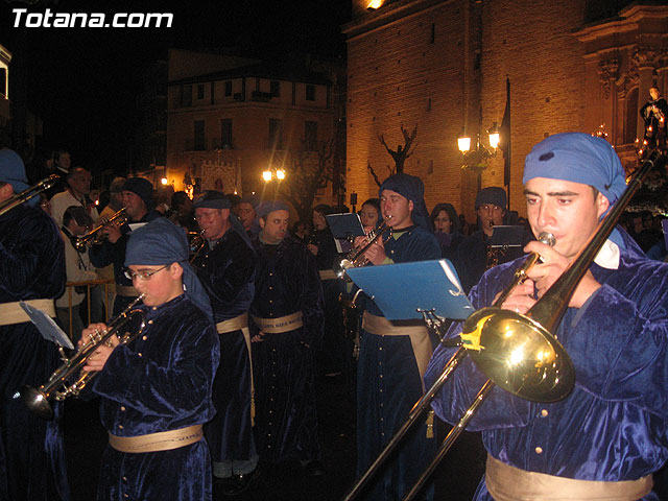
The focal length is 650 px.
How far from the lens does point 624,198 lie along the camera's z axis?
81.9 inches

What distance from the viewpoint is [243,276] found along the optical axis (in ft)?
18.0

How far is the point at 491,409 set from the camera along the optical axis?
7.38 ft

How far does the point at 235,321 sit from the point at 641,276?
3.84m

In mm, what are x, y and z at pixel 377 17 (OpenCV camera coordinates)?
(2371, -12769, 35750)

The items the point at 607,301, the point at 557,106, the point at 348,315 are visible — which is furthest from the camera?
the point at 557,106

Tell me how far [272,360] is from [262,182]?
45.6 m

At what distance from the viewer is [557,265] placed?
1996mm

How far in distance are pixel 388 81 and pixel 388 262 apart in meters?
32.1

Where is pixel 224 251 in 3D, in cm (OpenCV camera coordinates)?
(-93, 0, 558)

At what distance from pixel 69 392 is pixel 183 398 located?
2.01 ft

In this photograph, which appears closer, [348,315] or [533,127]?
[348,315]

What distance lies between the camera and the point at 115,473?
336cm

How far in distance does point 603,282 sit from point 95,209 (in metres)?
10.3

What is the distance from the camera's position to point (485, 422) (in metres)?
2.26

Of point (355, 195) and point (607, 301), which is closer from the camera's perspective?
point (607, 301)

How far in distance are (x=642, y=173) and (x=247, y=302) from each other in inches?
148

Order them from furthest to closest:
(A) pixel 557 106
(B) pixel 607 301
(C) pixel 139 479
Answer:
(A) pixel 557 106 → (C) pixel 139 479 → (B) pixel 607 301

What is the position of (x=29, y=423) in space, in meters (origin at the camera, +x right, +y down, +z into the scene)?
(-2.06, 1.17, 4.42)

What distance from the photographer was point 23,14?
6508 mm

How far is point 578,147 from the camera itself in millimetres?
2180

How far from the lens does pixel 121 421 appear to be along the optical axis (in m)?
3.31
